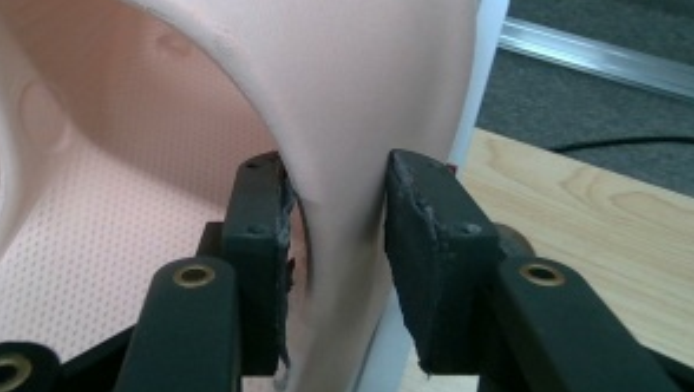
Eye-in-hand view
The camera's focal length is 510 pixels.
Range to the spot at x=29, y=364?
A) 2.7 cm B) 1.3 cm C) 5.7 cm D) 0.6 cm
C)
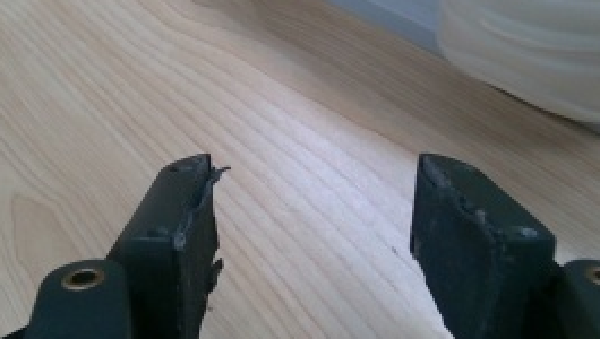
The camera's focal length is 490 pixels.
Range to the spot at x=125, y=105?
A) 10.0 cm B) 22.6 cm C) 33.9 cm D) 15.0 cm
B)
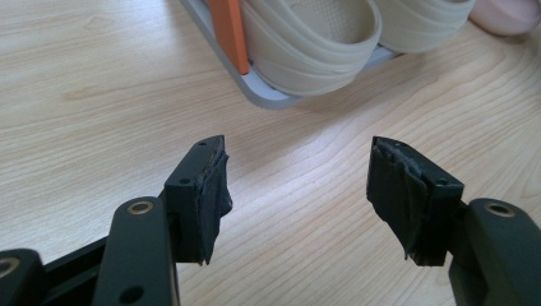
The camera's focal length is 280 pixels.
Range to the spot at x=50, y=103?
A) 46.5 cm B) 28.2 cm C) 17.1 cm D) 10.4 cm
C)
